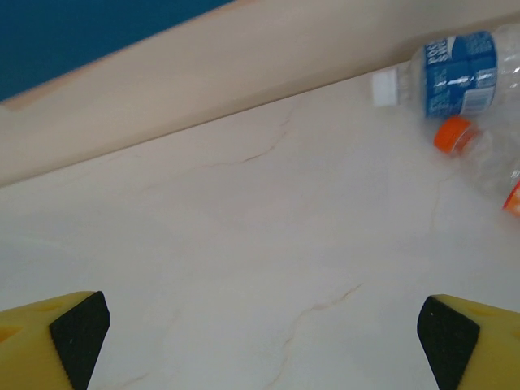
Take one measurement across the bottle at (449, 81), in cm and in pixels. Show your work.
Actual size ≈ 6.1 cm
Opposite edges: (441, 40), (457, 114)
Size in the image = √((457 − 441)² + (114 − 40)²) = 76 px
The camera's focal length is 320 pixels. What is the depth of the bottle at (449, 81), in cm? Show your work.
Distance = focal length × actual size / size in the image = 320 × 6.1 / 76 = 25.7 cm
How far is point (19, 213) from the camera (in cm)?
46.1
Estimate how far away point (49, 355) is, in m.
0.07
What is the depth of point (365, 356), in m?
0.25
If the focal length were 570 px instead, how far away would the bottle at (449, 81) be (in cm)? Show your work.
Distance = focal length × actual size / size in the image = 570 × 6.1 / 76 = 45.8 cm
